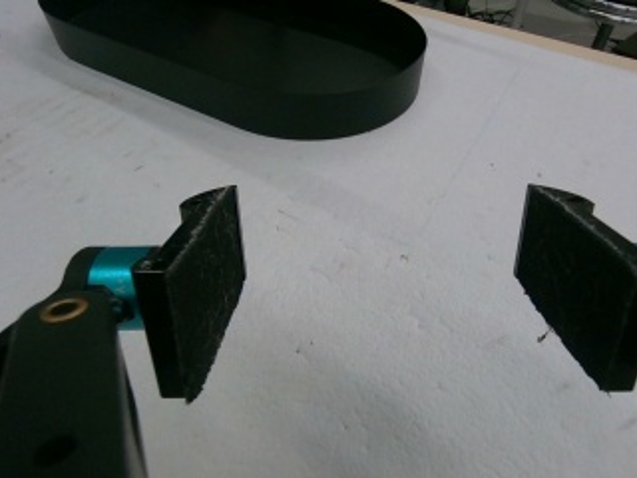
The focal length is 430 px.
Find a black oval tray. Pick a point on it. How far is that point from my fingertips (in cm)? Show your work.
Where the fingertips would meet: pixel (380, 263), depth ≈ 11.2 cm
Black oval tray: pixel (301, 68), depth ≈ 30.9 cm
Ahead = object depth − fingertip depth = 30.9 − 11.2 = 19.7 cm
Right of the fingertips ≈ -4.1 cm
Down from the fingertips ≈ -12.8 cm
Distance = √(ahead² + right² + down²) = √(19.7² + (-4.1)² + (-12.8)²) = 23.8 cm
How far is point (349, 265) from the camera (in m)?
0.191
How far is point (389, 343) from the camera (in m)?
0.166
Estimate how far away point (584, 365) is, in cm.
8.6
